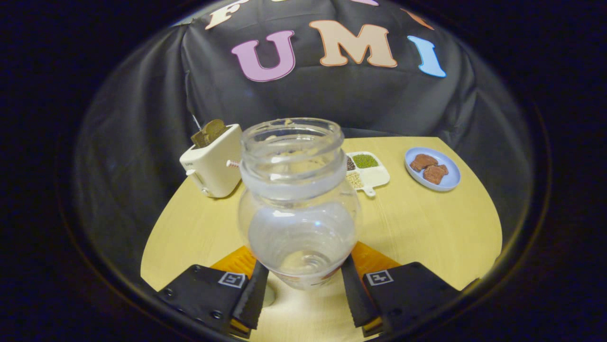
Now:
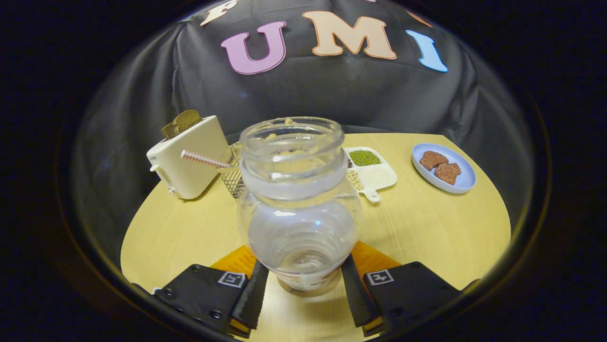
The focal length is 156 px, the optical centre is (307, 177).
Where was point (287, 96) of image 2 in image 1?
[298, 103]
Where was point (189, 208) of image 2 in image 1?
[221, 206]
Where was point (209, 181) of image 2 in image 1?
[237, 181]
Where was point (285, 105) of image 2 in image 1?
[295, 112]
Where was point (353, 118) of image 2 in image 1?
[357, 124]
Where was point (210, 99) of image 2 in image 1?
[225, 105]
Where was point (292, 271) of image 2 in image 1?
moved
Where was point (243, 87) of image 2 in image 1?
[257, 94]
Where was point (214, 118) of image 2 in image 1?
[237, 126]
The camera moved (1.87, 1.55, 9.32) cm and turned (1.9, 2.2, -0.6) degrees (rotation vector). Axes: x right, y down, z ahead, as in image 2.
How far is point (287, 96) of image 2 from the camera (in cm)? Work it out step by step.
In image 1: (298, 103)
Lens distortion: too large to triangulate
Estimated depth ≈ 56.9 cm
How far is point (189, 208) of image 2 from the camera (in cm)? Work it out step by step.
In image 1: (221, 206)
Lens distortion: too large to triangulate
Estimated depth ≈ 27.8 cm
